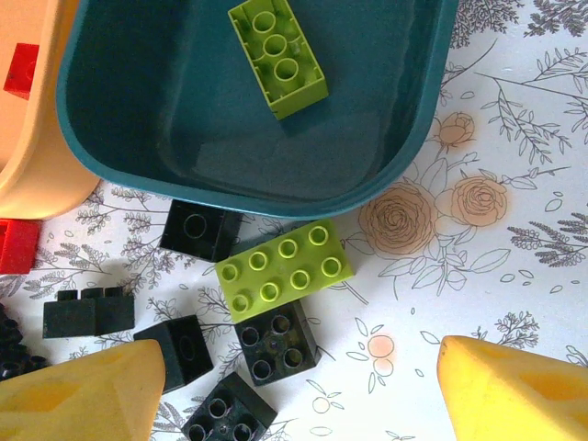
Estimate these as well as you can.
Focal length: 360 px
How long would a straight line from the lime brick at pixel (285, 269) to the point at (312, 248) be in centimeters? Tell me briefly.
=> Estimated: 1.7cm.
camera to the lime brick at pixel (285, 269) distance pls
Measure in centimeters. Tell me briefly.
=> About 17.5cm.
What depth does the camera see the teal tub at pixel (138, 138) at in centimeters? Answer in a sentence.
=> It's 20.1cm away.
